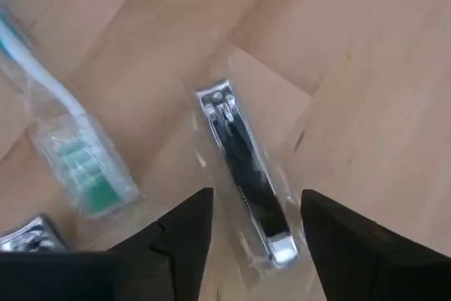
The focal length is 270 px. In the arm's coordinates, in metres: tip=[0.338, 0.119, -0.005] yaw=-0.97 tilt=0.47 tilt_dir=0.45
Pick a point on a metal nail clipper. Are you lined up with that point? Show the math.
Metal nail clipper: at (244, 179)
Spot straight below the gripper: (262, 197)
Offset right in the picture ≈ -0.008 m
Offset up in the picture ≈ 0.008 m
Picture right, in the arm's axes = (cos(yaw), sin(yaw)) = (cos(-0.97), sin(-0.97)) = (0.565, -0.825)
Picture up, in the arm's axes = (-sin(yaw), cos(yaw)) = (0.825, 0.565)
Move = offset right × picture right + offset up × picture up = -0.008 × (0.565, -0.825) + 0.008 × (0.825, 0.565) = (0.002, 0.011) m
Goal = tip + move = (0.338, 0.119) + (0.002, 0.011) = (0.340, 0.130) m
Distance to move = √(0.002² + 0.011²) = 0.011 m
Lined up (within 0.02 m)? 0.011 < 0.02, so yes
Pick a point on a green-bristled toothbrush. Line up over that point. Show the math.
Green-bristled toothbrush: at (73, 142)
Spot straight below the gripper: (262, 197)
Offset right in the picture ≈ -0.074 m
Offset up in the picture ≈ 0.021 m
Picture right, in the arm's axes = (cos(yaw), sin(yaw)) = (cos(-0.97), sin(-0.97)) = (0.565, -0.825)
Picture up, in the arm's axes = (-sin(yaw), cos(yaw)) = (0.825, 0.565)
Move = offset right × picture right + offset up × picture up = -0.074 × (0.565, -0.825) + 0.021 × (0.825, 0.565) = (-0.024, 0.073) m
Goal = tip + move = (0.338, 0.119) + (-0.024, 0.073) = (0.314, 0.192) m
Distance to move = √((-0.024)² + 0.073²) = 0.077 m
Already lined up (within 0.02 m)? 0.077 ≥ 0.02, so no
